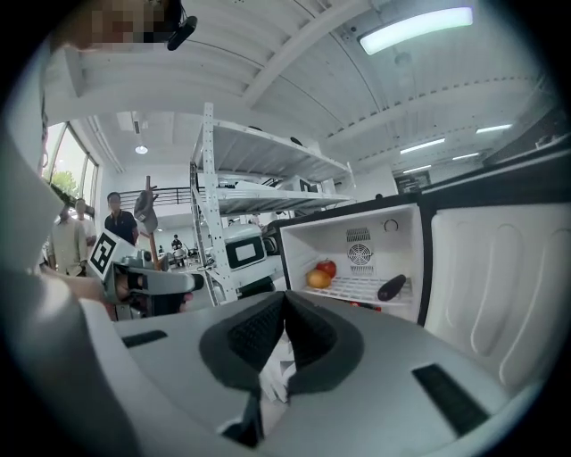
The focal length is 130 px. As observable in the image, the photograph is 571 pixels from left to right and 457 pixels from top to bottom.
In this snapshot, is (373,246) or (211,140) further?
(211,140)

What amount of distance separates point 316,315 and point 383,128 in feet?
11.489

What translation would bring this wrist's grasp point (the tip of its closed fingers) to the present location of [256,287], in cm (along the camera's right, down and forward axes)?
(-18.7, 37.1, 75.6)

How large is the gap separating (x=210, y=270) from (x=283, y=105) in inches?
86.35

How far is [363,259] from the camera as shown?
44.7 cm

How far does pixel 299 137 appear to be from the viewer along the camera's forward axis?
204.3 centimetres

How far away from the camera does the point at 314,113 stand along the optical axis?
1773 mm

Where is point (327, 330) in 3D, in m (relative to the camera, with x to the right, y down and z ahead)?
(0.023, 0.056, 0.060)

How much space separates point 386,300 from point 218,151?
1.197 m

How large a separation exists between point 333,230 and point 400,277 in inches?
11.43

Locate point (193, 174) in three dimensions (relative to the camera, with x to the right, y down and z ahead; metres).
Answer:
(-0.775, -0.435, 0.967)

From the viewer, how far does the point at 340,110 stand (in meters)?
1.694

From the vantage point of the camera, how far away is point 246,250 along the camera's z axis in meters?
0.775

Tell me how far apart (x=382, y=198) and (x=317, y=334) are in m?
0.268

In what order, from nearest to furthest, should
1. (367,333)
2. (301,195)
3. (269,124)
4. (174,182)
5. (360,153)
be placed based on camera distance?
1. (367,333)
2. (301,195)
3. (269,124)
4. (360,153)
5. (174,182)

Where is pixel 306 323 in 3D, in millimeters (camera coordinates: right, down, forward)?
(14, 65, 78)

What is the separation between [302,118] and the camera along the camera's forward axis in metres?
1.856

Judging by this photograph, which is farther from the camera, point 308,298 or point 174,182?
point 174,182

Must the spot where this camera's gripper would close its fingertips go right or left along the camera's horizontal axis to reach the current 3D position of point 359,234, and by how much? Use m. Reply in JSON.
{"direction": "right", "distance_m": 0.280}

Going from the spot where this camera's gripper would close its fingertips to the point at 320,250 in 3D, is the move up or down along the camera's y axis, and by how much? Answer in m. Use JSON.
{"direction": "down", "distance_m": 0.053}

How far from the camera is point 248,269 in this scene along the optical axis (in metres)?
0.721

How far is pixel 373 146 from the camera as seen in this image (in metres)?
2.823

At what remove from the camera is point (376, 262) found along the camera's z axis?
42.2 cm

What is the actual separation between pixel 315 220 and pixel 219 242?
0.429 meters

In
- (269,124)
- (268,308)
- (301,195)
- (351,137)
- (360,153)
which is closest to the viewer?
(268,308)

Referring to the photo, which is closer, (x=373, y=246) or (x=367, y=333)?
(x=367, y=333)

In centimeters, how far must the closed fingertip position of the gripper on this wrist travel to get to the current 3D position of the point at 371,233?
44.9
